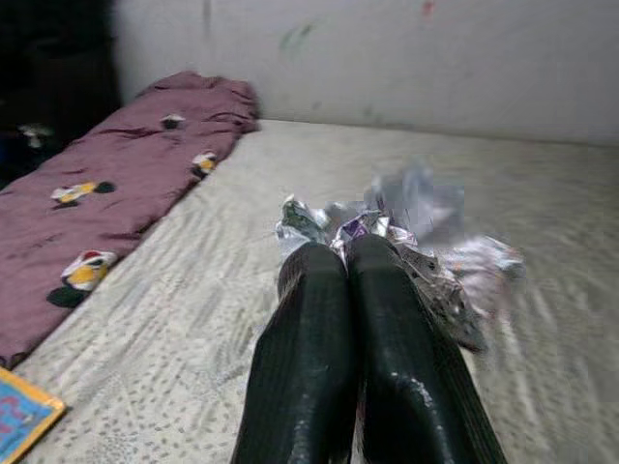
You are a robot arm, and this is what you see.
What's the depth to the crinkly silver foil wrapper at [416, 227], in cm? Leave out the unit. 13
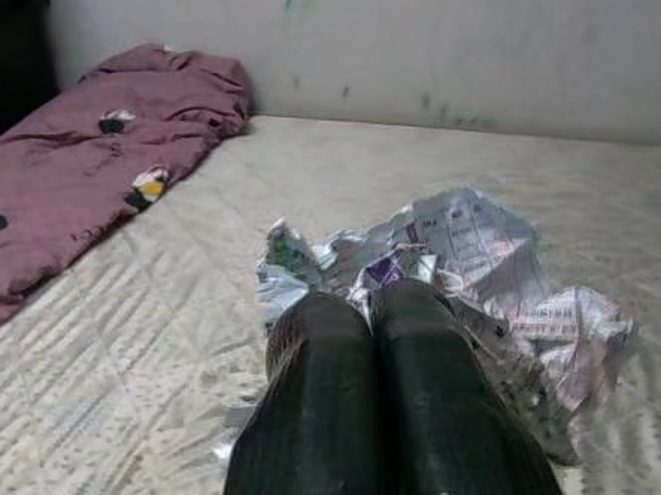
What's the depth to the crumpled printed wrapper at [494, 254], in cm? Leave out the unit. 14
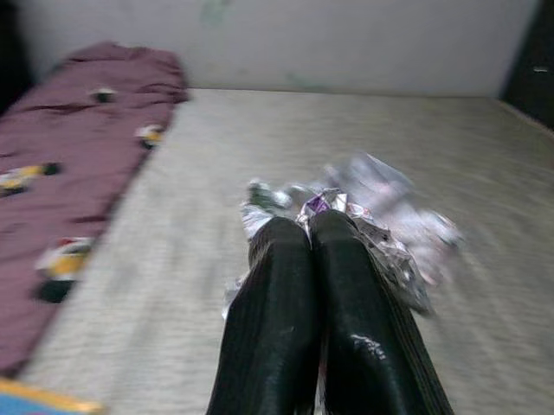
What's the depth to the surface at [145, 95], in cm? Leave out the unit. 110
